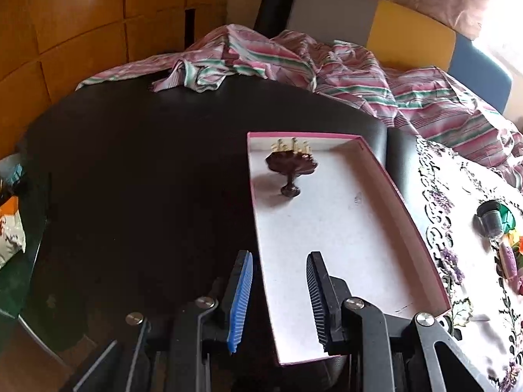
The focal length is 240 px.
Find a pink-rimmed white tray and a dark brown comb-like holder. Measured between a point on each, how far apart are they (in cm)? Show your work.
Pink-rimmed white tray: at (349, 213), depth ≈ 29.6 cm
Dark brown comb-like holder: at (294, 161), depth ≈ 28.2 cm
Offset in the image plane ≈ 9.7 cm
Depth offset = 29.6 - 28.2 = 1.4 cm
Distance = sqrt(offset in the image plane^2 + depth offset^2) = sqrt(9.7^2 + 1.4^2) = 9.8 cm
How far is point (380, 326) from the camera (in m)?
0.063
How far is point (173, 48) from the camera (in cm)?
93.2
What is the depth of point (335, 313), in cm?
7.4
